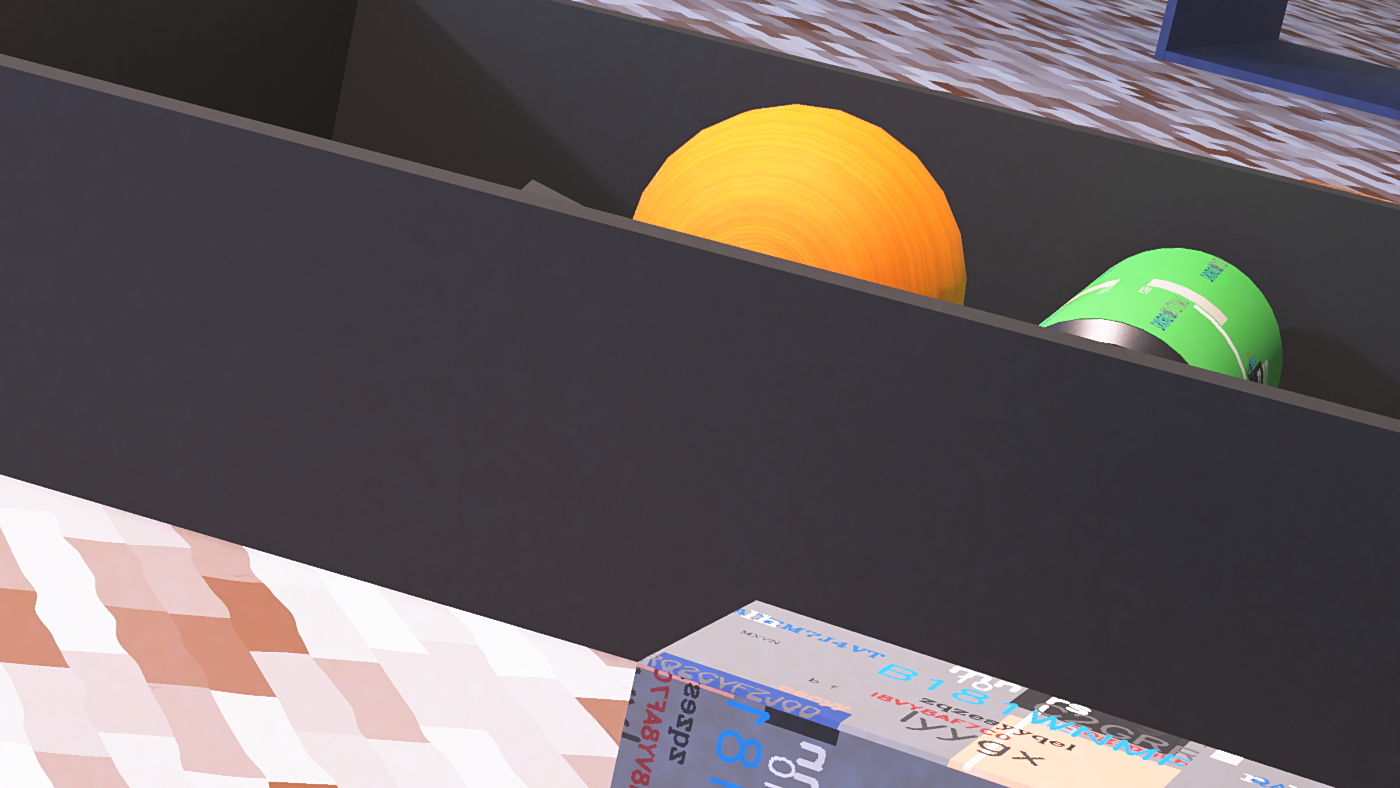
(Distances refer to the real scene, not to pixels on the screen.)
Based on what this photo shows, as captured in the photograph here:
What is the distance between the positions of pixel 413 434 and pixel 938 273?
0.170 metres

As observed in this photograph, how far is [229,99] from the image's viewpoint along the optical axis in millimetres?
823

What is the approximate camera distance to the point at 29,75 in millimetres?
601

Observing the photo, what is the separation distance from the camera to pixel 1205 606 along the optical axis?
1.828 feet

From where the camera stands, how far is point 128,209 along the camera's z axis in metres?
0.600

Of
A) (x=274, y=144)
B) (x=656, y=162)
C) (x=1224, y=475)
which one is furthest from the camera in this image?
(x=656, y=162)

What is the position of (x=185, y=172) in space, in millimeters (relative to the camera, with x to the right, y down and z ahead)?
(-93, -40, 596)

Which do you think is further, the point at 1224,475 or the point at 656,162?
the point at 656,162

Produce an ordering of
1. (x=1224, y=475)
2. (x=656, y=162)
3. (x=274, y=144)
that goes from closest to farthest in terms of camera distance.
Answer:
1. (x=1224, y=475)
2. (x=274, y=144)
3. (x=656, y=162)

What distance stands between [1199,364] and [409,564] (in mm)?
194

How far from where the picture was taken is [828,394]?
1.868 ft

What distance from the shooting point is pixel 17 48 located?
70.5 cm

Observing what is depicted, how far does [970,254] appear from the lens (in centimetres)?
85.4

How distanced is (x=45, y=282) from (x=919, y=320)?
0.164 meters

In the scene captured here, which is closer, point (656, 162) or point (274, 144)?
point (274, 144)

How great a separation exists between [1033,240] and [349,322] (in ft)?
0.978

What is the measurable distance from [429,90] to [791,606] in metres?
0.344

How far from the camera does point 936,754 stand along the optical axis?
17.56 inches

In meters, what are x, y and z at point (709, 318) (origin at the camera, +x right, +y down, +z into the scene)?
(0.002, -0.013, 0.573)

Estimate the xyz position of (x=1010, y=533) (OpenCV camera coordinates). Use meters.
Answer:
(0.053, 0.024, 0.565)

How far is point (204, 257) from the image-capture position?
0.598 metres

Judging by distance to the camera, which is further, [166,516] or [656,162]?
[656,162]

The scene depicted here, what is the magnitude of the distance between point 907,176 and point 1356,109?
3.693ft
